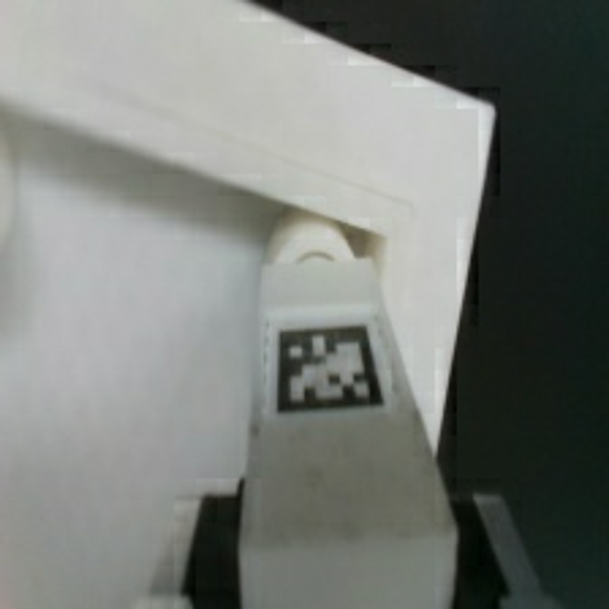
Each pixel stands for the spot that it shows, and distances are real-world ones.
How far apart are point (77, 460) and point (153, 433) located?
0.029 m

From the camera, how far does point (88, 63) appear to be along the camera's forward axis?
4.47 inches

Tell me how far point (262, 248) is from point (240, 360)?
2.6cm

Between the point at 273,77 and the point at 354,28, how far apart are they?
41mm

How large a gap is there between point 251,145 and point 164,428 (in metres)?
0.077

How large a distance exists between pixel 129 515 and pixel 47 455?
0.032m

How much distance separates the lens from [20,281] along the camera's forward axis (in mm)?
149

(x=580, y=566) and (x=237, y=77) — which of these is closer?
(x=237, y=77)

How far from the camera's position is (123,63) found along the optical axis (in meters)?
0.114

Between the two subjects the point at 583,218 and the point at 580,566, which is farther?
the point at 580,566

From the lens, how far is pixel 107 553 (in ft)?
0.556

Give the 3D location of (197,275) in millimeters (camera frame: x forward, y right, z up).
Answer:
(154, -40, 5)

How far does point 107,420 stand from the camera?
160mm

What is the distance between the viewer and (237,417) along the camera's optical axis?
16.5 centimetres

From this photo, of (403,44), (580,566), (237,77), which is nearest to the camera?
(237,77)

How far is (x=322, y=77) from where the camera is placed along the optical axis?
0.393 ft

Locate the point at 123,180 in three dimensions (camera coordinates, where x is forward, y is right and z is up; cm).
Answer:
(14.6, -6.3, 2.3)

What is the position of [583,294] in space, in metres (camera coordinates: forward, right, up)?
(0.172, 0.109, 0.001)

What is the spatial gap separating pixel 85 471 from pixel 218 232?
0.240 ft

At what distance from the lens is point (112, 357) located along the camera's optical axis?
156 mm

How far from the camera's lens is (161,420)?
162mm

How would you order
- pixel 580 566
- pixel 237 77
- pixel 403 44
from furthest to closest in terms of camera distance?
pixel 580 566 > pixel 403 44 > pixel 237 77

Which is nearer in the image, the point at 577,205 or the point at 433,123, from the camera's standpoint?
the point at 433,123
